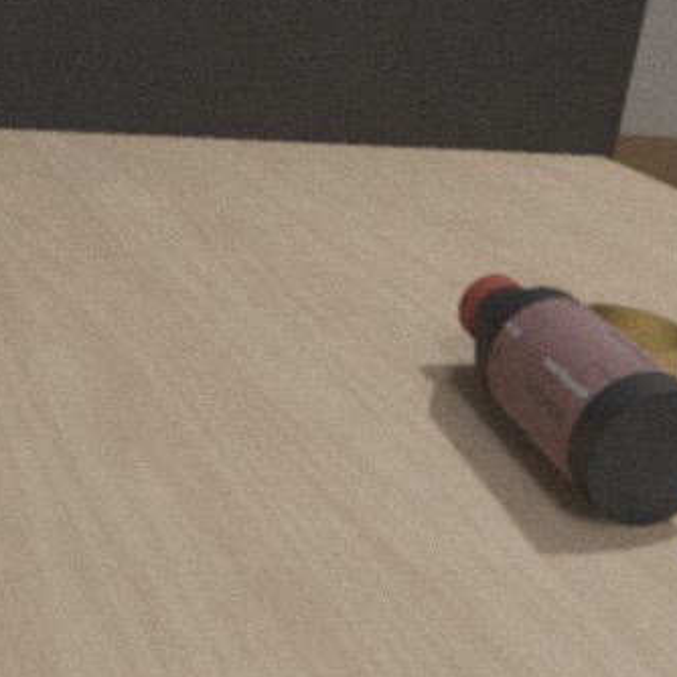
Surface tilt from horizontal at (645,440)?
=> About 90°
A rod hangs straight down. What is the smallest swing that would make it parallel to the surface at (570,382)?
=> About 35°
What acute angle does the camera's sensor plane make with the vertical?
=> About 21°
